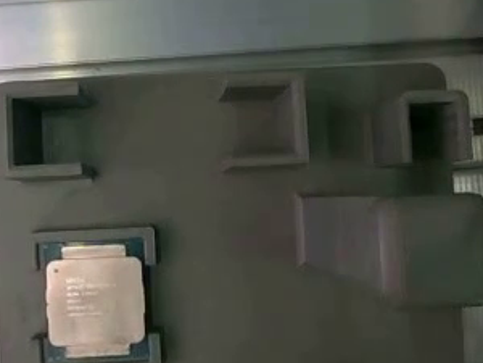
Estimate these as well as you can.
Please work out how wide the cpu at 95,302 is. Roughly 4.4 cm.
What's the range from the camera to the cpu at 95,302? Roughly 28.2 cm.
